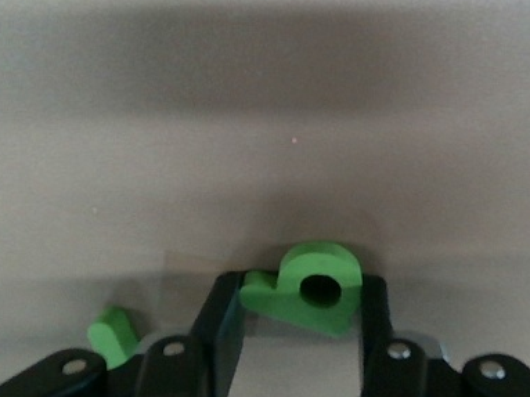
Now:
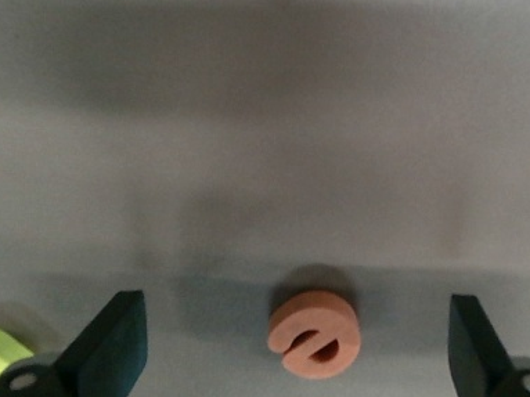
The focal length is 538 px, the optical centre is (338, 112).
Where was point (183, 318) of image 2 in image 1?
out of view
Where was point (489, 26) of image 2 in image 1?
[430, 328]
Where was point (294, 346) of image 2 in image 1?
out of view
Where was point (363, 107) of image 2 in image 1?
out of view
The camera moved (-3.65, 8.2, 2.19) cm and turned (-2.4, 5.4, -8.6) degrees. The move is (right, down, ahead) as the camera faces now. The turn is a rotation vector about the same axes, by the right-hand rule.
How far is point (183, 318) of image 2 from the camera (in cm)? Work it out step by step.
Match in image 1: out of view, so can't triangulate
Depth by eye ≈ 16.1 cm
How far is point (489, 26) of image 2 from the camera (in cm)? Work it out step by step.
Match in image 1: (430, 328)
Lens distortion: small
Without the rotation = (430, 328) rotated by (2.4, -5.4, 8.6) degrees = (347, 308)
Parallax in y = 308 - 26 = 282 px
Pixels from centre = 308 - 112 = 196 px
Depth = (focal length × move down - pixels from centre × move ahead) / parallax = (538 × 8.2 - 196 × 2.19) / 282 = (4411.6 - 429.24) / 282 = 3982.36 / 282 = 14.1 cm
